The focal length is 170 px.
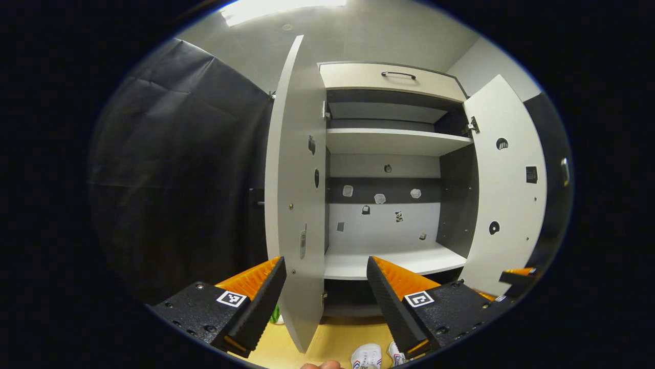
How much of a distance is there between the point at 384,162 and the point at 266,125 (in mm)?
797

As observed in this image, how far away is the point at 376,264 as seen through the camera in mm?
121

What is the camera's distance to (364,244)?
592mm

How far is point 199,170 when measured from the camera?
1.698 feet

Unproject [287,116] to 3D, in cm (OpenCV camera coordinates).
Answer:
(-4.7, -9.5, 17.5)

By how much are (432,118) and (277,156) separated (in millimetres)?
705

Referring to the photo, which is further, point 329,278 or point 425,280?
point 329,278

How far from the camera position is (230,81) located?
61.3 centimetres

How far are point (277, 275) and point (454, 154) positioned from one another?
0.674 m

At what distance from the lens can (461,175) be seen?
1.416 ft

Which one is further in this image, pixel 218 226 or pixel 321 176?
pixel 218 226

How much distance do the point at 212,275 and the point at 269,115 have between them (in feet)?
3.652

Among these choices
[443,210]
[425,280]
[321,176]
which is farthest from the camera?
[443,210]

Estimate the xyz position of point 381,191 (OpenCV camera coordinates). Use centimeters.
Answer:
(20.5, 2.1, 59.0)

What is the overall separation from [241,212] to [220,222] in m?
0.136

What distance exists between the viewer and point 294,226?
0.208 metres

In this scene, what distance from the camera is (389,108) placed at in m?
0.543

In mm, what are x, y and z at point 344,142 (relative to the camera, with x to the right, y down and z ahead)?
(57, -160, 499)

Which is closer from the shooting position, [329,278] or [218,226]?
[329,278]

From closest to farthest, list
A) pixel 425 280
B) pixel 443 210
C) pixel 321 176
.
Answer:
pixel 425 280
pixel 321 176
pixel 443 210

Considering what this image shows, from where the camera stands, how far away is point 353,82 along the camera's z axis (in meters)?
0.422

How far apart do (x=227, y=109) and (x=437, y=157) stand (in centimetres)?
102.6

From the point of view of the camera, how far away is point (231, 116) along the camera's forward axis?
668 mm
